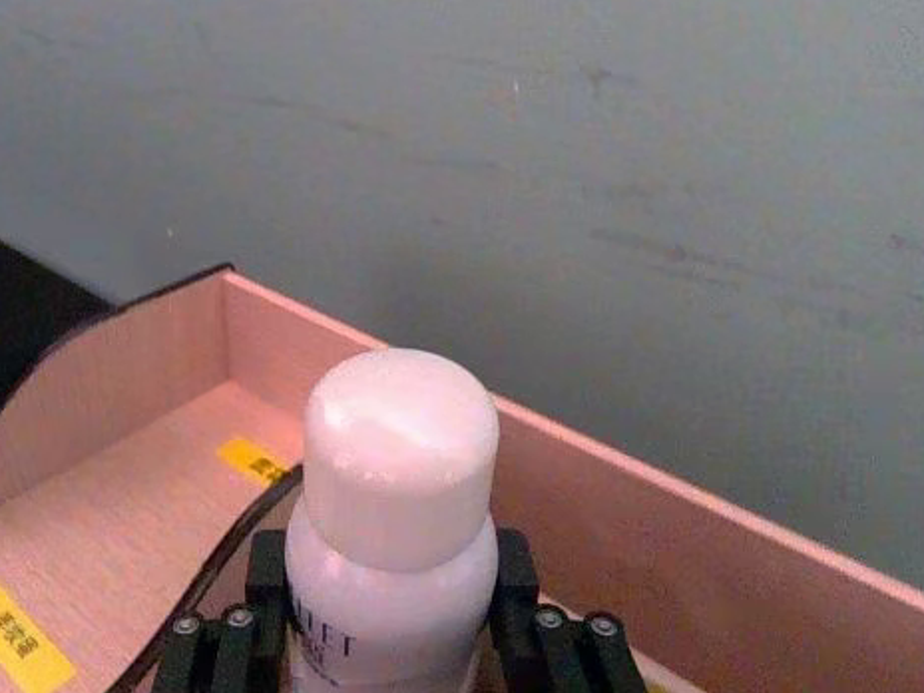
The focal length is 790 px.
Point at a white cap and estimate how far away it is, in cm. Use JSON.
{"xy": [399, 421], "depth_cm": 12.6}
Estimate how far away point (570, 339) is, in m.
0.34
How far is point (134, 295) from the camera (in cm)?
57.1
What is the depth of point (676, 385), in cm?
31.3
